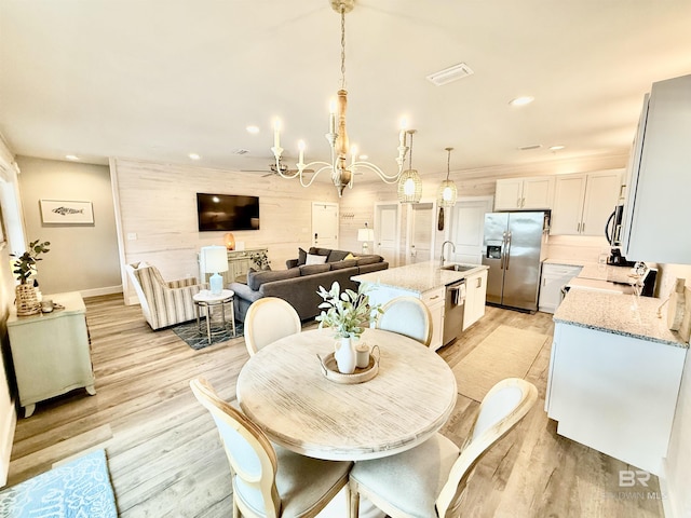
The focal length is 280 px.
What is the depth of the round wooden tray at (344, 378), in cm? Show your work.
Opposite edges: (321, 370), (380, 360)
True size ≈ 30.6 cm
Size in the image = √((380 − 321)² + (370 − 360)²) = 60 px
Distance = focal length × true size ÷ size in the image = 280 × 30.6 ÷ 60 = 142.8 cm
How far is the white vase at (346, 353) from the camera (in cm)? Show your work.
Opposite edges: (345, 337), (345, 374)
True size ≈ 19.1 cm
Size in the image = 374 − 337 = 37 px
Distance = focal length × true size ÷ size in the image = 280 × 19.1 ÷ 37 = 144.5 cm
